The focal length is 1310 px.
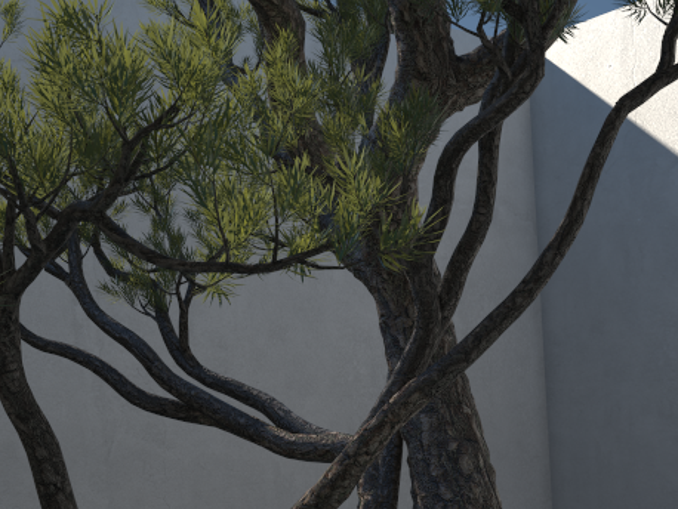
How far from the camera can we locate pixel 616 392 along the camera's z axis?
230 inches

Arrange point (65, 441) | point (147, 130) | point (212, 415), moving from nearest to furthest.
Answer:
point (147, 130), point (212, 415), point (65, 441)

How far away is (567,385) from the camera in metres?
6.09

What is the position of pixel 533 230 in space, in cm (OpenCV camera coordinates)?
(93, -12, 630)

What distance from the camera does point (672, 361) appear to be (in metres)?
5.60

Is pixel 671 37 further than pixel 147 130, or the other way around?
pixel 671 37

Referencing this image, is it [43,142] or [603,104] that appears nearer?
[43,142]

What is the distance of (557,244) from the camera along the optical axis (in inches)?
57.5

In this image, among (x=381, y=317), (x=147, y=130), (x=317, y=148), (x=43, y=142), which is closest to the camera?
(x=147, y=130)

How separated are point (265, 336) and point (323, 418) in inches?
16.9

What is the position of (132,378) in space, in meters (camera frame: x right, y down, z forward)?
(-0.78, 0.47, 4.94)

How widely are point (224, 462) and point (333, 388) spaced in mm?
616

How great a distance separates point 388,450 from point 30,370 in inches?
113

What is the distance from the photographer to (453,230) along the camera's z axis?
19.7 feet

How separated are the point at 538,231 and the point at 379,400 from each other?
15.9 feet

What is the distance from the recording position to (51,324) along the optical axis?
4777 mm

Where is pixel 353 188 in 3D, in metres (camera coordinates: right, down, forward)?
(0.01, -0.05, 0.98)

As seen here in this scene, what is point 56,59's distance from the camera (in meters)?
0.89

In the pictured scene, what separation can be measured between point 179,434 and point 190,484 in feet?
0.65

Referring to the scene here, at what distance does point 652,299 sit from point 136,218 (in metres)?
2.26

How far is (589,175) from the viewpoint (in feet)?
4.74

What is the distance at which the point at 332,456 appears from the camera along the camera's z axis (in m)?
2.15

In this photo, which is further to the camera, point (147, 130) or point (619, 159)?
point (619, 159)
